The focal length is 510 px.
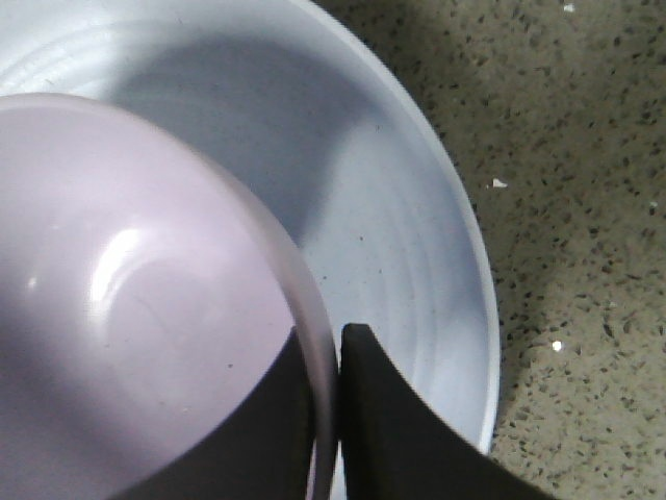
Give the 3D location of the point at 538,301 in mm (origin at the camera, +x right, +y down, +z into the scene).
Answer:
(62, 20, 157)

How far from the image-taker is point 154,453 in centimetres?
16.8

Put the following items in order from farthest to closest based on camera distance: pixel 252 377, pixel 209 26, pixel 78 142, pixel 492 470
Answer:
pixel 209 26
pixel 78 142
pixel 252 377
pixel 492 470

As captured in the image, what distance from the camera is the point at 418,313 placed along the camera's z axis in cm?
14.8

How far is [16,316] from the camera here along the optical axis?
0.162 meters

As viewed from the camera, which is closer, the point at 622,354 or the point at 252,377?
the point at 252,377

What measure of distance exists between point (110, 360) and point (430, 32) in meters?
0.146

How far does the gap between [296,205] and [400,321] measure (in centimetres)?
4.8

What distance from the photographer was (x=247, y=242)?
0.484 feet

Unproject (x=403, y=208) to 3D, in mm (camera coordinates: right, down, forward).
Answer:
(19, -7, 139)

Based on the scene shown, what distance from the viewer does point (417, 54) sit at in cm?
15.7

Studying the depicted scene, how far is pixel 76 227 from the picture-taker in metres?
0.158

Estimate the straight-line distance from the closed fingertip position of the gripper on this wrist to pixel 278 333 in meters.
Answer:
0.040

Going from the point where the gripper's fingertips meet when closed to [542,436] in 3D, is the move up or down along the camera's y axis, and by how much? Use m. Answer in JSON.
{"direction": "down", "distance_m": 0.033}

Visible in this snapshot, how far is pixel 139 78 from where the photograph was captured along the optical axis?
0.166 metres

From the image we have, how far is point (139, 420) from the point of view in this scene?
0.171 metres

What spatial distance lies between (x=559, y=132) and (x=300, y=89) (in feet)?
0.251

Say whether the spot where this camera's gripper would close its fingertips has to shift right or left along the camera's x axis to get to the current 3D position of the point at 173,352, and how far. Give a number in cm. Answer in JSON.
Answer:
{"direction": "left", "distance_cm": 5.3}

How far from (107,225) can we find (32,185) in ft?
0.075

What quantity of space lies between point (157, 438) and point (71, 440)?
26 mm

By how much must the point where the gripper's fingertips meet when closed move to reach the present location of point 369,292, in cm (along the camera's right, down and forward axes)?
(1.0, -1.3, 2.8)

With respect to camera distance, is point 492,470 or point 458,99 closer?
point 492,470

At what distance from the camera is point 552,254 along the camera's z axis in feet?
0.509

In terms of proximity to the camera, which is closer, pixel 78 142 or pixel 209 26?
pixel 78 142

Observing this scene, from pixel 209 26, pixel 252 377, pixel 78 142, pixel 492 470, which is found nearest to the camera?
pixel 492 470

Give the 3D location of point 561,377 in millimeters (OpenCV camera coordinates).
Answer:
(69, 44, 158)

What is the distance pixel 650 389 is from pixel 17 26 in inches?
8.80
